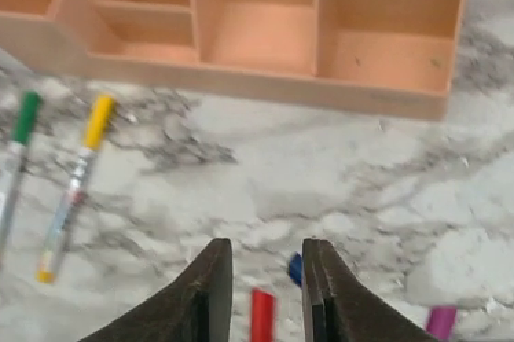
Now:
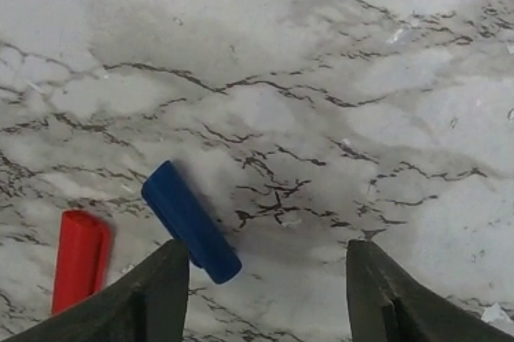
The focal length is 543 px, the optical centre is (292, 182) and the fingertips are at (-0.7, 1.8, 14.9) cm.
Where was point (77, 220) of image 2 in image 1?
[258, 296]
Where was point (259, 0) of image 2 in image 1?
[325, 176]
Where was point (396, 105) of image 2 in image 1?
[399, 205]
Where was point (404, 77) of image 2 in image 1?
[399, 192]
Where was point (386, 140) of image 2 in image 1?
[400, 222]
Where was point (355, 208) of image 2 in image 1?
[394, 260]
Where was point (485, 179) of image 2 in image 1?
[456, 229]
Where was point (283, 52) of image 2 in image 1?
[341, 195]
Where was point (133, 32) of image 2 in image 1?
[274, 202]
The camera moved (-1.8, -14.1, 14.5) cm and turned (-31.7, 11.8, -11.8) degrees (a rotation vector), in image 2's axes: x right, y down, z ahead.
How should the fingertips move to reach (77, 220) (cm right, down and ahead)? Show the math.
Same point in image 1: (258, 296)
Lens distortion: small
Corrected for the turn = (258, 296) rotated by (31.7, -11.8, 11.8) degrees = (145, -38)
Parallax in y = -38 - 220 = -258 px
Pixels from centre = -38 - 182 = -220 px
Depth = (focal length × move down - pixels from centre × move ahead) / parallax = (543 × (-14.1) - (-220) × 14.5) / (-258) = (-7656.3 - (-3190)) / (-258) = -4466.3 / (-258) = 17.3 cm
Right of the camera = (x - centre x) × depth / focal length = (77 - 292) × 17.3 / 543 = -6.8 cm
Down from the camera = (y - centre y) × depth / focal length = (220 - 182) × 17.3 / 543 = 1.2 cm
Offset = (right, down, depth) - fingertips = (-6.8, 1.2, 17.3) - (-0.7, 1.8, 14.9) = (-6.1, -0.6, 2.4) cm
Is that point where the fingertips would close? no
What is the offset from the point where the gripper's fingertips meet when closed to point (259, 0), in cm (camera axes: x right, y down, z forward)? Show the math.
Same point in image 1: (325, 176)
Lens distortion: small
Corrected for the turn = (325, 176) rotated by (31.7, -11.8, 11.8) degrees = (243, -166)
Parallax in y = -166 - 0 = -166 px
Pixels from centre = -166 - 182 = -348 px
Depth = (focal length × move down - pixels from centre × move ahead) / parallax = (543 × (-14.1) - (-348) × 14.5) / (-166) = (-7656.3 - (-5046)) / (-166) = -2610.3 / (-166) = 15.7 cm
Right of the camera = (x - centre x) × depth / focal length = (259 - 292) × 15.7 / 543 = -1.0 cm
Down from the camera = (y - centre y) × depth / focal length = (0 - 182) × 15.7 / 543 = -5.3 cm
Offset = (right, down, depth) - fingertips = (-1.0, -5.3, 15.7) - (-0.7, 1.8, 14.9) = (-0.3, -7.1, 0.8) cm
Is that point where the fingertips would close? no
